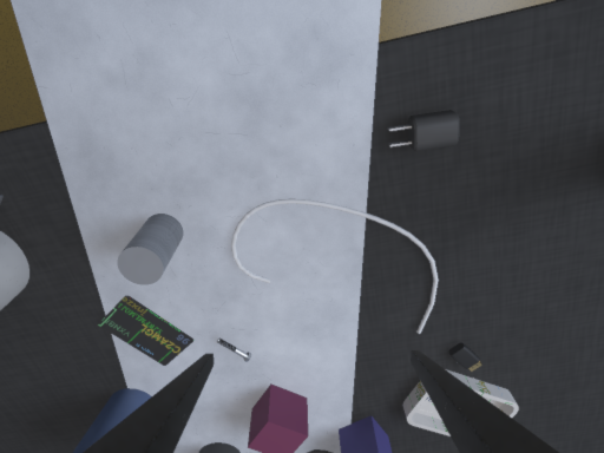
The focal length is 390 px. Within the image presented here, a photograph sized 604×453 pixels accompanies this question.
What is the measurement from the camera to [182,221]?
351 mm

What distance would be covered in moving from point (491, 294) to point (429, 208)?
0.124 meters

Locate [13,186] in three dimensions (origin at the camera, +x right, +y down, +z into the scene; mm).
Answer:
(-251, -34, 335)

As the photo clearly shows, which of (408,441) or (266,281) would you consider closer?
(266,281)

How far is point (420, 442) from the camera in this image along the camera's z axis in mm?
500

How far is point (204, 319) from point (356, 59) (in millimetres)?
286

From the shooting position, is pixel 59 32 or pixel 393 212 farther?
pixel 393 212

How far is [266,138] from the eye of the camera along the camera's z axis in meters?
0.318

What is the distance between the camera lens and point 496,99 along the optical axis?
0.308 meters

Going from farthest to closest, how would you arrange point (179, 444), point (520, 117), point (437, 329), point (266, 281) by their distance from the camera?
point (179, 444), point (437, 329), point (266, 281), point (520, 117)

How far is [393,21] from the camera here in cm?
106.5

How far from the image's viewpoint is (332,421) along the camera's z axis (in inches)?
18.78

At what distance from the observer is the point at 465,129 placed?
31.8 centimetres

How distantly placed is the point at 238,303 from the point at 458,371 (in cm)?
26.3

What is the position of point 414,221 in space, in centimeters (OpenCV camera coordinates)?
(10.4, -0.5, 35.6)

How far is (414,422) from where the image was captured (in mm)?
454

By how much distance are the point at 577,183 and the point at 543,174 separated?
34mm
